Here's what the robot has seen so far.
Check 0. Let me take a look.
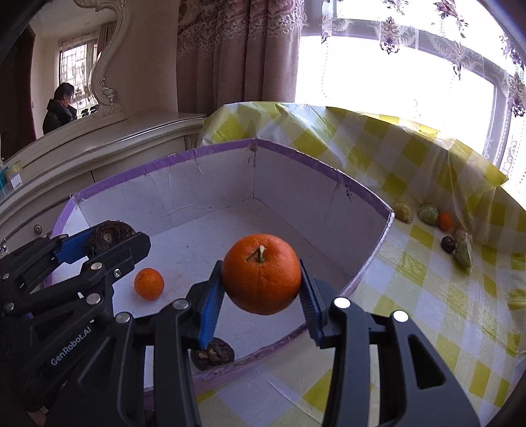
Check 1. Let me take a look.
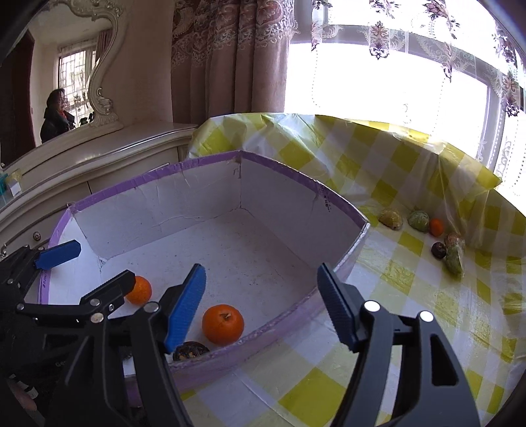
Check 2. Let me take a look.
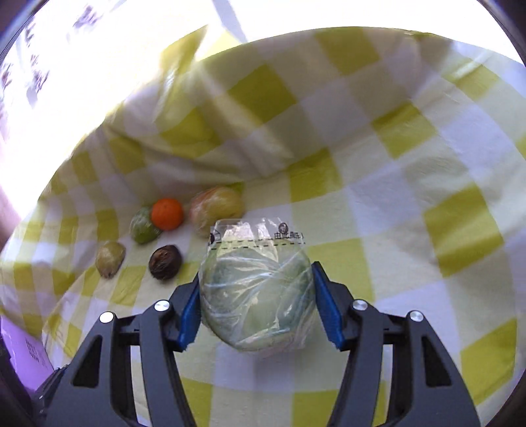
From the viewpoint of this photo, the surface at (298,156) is 21.6 cm away.
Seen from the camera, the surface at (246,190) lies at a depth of 23.5 cm.
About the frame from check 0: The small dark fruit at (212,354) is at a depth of 14.8 cm.
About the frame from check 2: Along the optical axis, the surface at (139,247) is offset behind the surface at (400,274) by 12.2 cm.
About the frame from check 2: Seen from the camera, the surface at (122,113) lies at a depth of 17.3 cm.
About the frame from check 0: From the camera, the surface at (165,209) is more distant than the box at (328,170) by 4.9 cm.
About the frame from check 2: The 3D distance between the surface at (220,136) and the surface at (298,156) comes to 9.0 cm.
